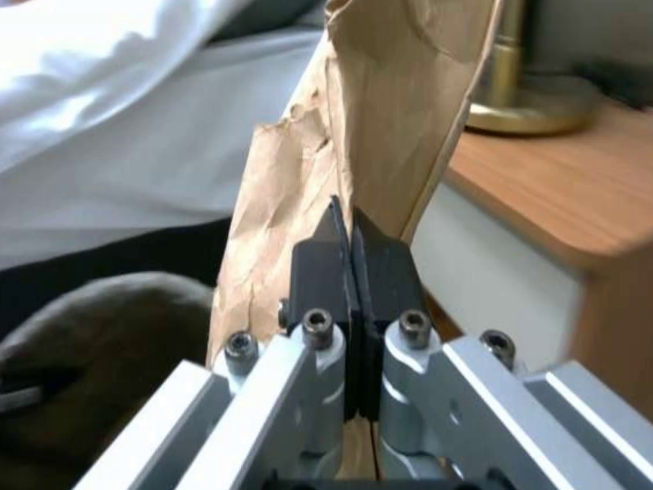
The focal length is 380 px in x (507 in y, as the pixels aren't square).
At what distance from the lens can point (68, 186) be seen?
520 mm

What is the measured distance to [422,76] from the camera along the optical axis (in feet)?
0.51

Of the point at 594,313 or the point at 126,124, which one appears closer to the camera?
the point at 594,313

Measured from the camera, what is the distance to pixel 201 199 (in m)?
0.59

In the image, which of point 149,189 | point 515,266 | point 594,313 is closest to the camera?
point 594,313

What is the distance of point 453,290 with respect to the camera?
0.48 m

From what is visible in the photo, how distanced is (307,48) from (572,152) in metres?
0.39

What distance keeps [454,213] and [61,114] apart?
20.34 inches

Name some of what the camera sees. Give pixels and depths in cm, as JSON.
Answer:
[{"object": "scrap", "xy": [376, 118], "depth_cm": 15.2}]

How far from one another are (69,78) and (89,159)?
0.08m

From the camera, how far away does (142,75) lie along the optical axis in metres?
0.51

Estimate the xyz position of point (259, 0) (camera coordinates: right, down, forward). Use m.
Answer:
(-0.106, -0.291, 0.589)

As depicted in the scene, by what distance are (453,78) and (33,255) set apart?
2.077 feet

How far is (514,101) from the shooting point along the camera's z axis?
502 millimetres

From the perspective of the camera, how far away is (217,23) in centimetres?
54.4

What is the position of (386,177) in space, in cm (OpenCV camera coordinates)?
(2.4, -2.0, 15.1)

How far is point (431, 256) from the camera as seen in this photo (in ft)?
1.71

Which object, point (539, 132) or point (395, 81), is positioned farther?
point (539, 132)
